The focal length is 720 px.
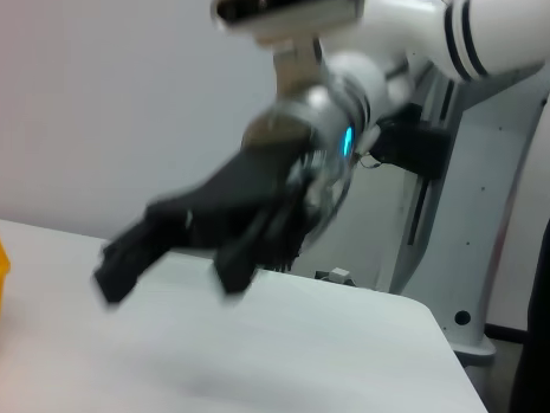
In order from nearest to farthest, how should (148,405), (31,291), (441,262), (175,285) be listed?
1. (148,405)
2. (31,291)
3. (175,285)
4. (441,262)

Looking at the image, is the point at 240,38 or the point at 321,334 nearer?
the point at 321,334

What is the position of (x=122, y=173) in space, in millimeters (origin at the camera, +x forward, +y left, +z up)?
(800, 170, 37)

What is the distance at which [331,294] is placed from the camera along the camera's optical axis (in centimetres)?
74.0

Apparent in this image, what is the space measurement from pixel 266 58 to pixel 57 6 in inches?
8.87

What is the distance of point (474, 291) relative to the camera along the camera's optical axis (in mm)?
2177

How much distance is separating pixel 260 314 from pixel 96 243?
0.703 feet

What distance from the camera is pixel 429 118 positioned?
1.981 m

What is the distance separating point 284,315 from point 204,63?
29.4 cm

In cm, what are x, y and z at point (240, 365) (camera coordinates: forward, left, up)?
(53.8, 2.6, -11.9)

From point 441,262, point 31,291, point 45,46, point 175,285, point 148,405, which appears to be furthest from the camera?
point 441,262

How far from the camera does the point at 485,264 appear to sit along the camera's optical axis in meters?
2.153

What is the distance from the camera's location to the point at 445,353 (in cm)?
64.2

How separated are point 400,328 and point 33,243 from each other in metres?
0.371

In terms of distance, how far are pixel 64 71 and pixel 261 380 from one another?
428 millimetres

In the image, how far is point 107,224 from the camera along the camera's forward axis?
812mm

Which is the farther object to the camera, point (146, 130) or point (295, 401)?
point (146, 130)

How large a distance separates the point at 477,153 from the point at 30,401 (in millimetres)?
1804

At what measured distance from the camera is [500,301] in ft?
10.125

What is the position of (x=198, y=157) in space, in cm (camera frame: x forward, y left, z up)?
(80.1, 8.6, 5.4)

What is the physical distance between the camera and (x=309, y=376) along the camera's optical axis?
21.36 inches

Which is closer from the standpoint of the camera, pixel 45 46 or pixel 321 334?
pixel 321 334

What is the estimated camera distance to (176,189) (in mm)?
808
